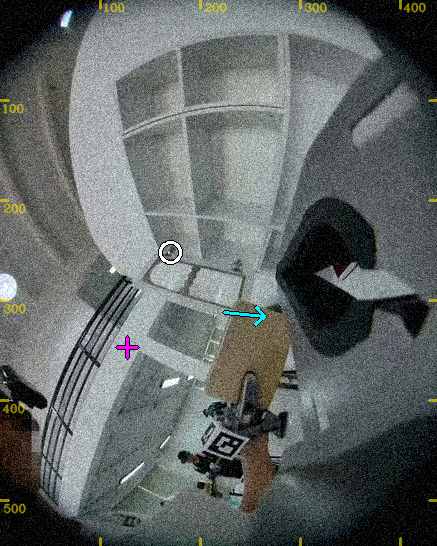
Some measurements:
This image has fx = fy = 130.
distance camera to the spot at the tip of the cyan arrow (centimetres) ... 26.9
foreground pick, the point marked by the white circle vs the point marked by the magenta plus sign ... point marked by the white circle
